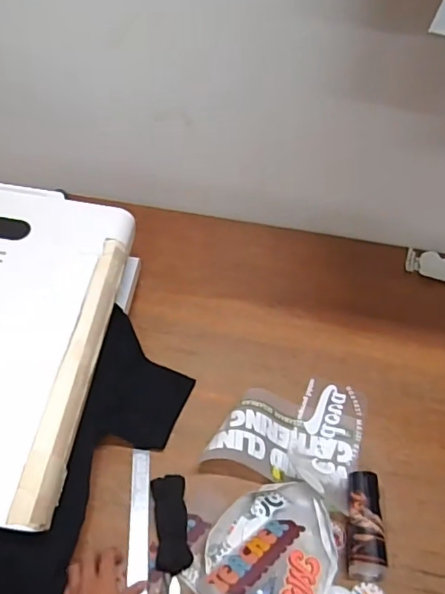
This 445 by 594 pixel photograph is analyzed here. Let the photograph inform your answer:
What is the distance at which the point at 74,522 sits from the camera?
26.07 inches

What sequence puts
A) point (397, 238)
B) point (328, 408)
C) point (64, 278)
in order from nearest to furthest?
point (64, 278) < point (328, 408) < point (397, 238)

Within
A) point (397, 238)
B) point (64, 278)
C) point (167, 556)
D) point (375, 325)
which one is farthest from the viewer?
point (397, 238)

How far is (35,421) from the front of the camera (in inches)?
24.74

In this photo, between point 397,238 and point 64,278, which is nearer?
point 64,278

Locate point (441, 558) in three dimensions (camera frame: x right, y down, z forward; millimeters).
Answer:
(318, 377, 732)

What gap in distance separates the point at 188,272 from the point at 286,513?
0.491m

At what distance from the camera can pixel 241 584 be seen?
2.104 feet

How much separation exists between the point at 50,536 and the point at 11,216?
482mm

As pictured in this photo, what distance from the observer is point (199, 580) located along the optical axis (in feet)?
2.211

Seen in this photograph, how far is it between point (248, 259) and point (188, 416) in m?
0.374

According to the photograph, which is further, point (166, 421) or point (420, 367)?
point (420, 367)

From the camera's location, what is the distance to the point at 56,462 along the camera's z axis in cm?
61.3

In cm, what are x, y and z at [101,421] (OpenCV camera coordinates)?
(-17.4, 18.0, 73.6)

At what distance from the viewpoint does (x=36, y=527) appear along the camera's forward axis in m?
0.568

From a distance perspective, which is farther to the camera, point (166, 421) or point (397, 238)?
point (397, 238)

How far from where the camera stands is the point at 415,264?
3.542ft

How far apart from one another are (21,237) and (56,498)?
404 mm

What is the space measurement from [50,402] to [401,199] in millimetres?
844

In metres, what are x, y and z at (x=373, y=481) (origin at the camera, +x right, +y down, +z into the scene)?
(0.225, 0.275, 0.760)

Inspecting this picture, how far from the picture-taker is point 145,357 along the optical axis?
2.853 ft

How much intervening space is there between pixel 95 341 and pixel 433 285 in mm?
688

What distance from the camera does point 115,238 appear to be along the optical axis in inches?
32.22
